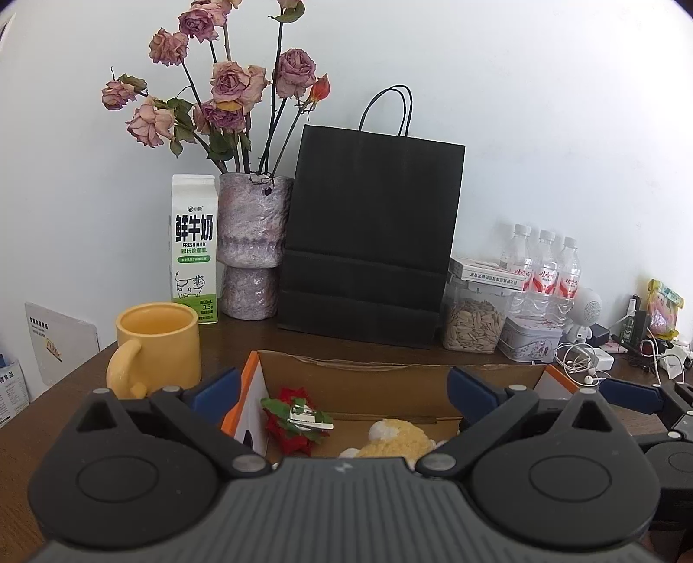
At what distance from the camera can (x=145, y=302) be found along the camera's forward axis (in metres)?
0.651

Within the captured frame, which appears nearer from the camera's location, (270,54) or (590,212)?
(270,54)

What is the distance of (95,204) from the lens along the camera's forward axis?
0.599m

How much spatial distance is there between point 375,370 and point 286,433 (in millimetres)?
102

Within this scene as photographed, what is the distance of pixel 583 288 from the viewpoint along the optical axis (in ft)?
1.842

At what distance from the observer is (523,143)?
52.1 cm

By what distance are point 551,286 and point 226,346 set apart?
587 mm

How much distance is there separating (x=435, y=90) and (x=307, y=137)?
0.275 meters

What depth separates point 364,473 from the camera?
5.6cm

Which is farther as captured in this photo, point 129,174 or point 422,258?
point 129,174

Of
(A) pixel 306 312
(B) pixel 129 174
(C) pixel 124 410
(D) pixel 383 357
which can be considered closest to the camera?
(C) pixel 124 410

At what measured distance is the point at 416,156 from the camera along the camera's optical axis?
45.1 centimetres

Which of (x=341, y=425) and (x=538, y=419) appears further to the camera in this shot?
(x=341, y=425)

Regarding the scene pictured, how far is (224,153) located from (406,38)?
0.415 metres

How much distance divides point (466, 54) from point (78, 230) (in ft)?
3.254

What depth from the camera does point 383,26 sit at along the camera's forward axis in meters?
0.477

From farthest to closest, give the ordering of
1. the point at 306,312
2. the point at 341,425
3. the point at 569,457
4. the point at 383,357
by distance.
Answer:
the point at 306,312, the point at 383,357, the point at 341,425, the point at 569,457

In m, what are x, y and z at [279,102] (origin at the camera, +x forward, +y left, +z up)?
(0.505, 0.118, 0.335)

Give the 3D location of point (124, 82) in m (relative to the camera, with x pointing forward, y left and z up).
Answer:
(0.366, 0.374, 0.351)

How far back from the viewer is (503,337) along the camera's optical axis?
52.3cm

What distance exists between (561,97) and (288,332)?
73.5cm

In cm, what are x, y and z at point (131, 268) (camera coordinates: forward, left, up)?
(63.3, 49.5, 4.8)

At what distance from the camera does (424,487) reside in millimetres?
51
